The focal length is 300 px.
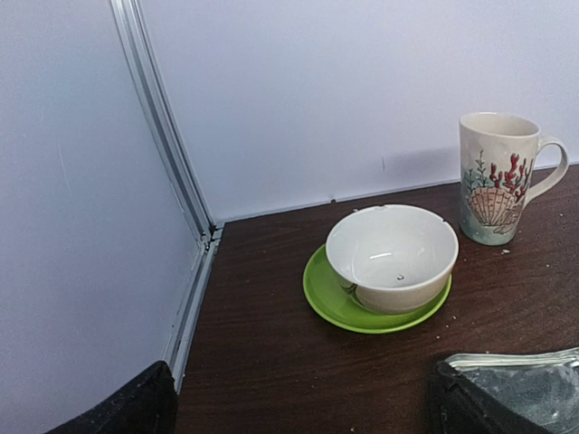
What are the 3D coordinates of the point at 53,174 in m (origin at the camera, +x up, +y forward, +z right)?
(0.045, 0.207, -0.214)

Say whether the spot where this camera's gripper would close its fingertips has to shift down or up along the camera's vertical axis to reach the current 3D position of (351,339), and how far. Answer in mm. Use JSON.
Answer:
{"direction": "down", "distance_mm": 50}

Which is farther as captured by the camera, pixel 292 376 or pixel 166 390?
pixel 292 376

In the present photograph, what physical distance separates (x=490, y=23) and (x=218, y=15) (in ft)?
1.331

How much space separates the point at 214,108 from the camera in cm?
41.7

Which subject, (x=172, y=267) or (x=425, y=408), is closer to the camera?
(x=425, y=408)

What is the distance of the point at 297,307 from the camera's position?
1.007 ft

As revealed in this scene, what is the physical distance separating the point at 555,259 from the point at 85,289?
1.621 feet

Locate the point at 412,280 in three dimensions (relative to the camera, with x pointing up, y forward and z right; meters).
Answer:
(-0.054, 0.284, 0.115)

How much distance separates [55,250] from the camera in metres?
0.200

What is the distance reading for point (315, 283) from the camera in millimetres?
307

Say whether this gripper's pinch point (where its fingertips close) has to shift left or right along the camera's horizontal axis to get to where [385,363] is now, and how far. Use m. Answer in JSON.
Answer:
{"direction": "right", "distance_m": 0.074}

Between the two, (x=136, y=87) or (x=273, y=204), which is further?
(x=273, y=204)

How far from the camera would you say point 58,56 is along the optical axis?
204 mm

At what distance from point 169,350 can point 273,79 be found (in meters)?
0.381

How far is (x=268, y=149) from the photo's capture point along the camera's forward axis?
1.487 feet

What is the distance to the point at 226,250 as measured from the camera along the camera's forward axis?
417mm

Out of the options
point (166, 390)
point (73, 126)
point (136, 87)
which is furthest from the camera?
point (136, 87)

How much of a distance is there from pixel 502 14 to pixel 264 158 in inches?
17.88

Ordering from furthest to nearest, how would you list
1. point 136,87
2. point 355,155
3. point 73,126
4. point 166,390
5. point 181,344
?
point 355,155, point 136,87, point 181,344, point 73,126, point 166,390

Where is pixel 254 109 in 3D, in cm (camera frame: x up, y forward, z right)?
(17.0, 41.9, -6.1)

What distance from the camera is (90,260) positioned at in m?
0.244

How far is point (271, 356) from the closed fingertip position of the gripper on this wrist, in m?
0.183

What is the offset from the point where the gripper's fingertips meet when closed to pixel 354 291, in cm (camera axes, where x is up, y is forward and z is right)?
(0.1, 14.2, 4.4)

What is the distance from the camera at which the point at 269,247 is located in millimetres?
403

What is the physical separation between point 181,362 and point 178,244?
207 mm

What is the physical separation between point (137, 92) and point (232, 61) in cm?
14.3
